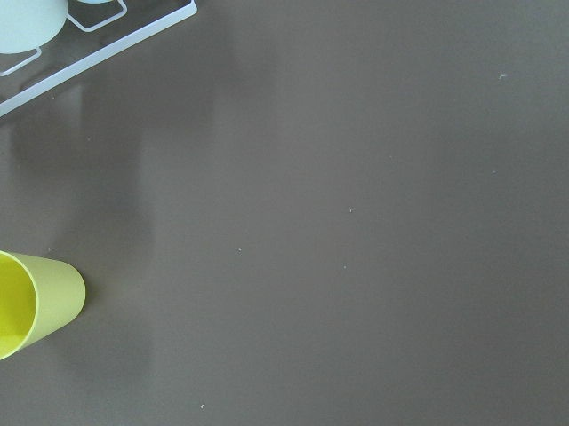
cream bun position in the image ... not visible
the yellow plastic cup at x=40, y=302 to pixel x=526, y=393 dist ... 37.6 cm
